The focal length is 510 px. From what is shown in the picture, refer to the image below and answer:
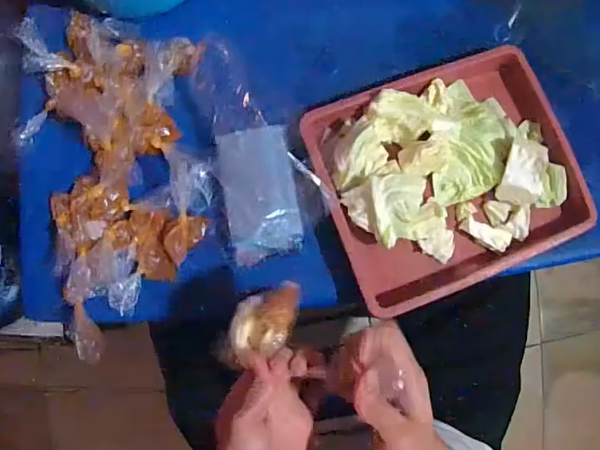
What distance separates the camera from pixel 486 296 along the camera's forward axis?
24.30 inches

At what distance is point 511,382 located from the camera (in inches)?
23.80

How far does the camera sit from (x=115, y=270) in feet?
1.58

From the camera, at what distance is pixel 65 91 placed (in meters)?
0.50

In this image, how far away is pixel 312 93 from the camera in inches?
19.99

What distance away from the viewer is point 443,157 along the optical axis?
0.47m

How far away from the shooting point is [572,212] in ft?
1.54

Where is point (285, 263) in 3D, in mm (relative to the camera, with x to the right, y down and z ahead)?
(-13, 36, 484)

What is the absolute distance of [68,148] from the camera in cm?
50.2

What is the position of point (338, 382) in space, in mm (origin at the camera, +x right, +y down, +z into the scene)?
(28, 111, 350)

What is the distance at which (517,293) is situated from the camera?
617mm

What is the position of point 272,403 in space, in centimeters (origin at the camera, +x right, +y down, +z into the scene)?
(-1.9, 13.3, 36.4)
